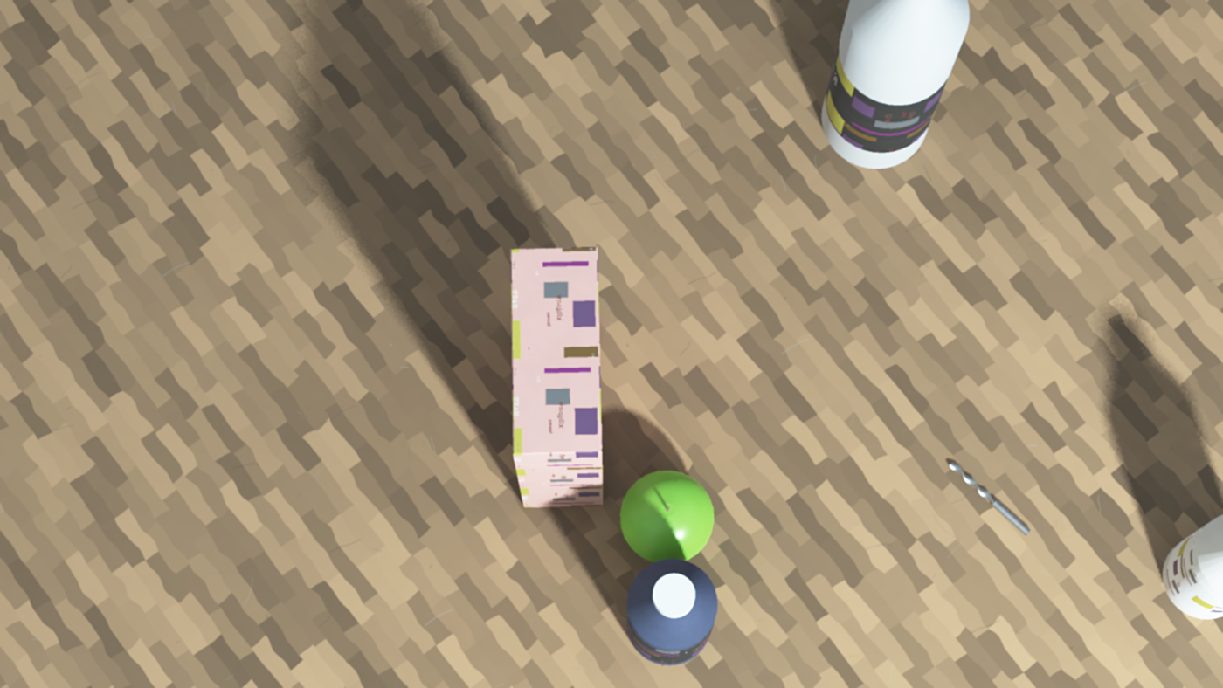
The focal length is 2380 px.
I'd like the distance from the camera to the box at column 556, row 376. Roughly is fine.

approx. 1.7 meters

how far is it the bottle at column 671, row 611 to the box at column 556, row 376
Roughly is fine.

approx. 0.2 meters

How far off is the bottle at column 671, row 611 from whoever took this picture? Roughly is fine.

approx. 1.7 meters

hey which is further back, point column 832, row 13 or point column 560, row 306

point column 832, row 13

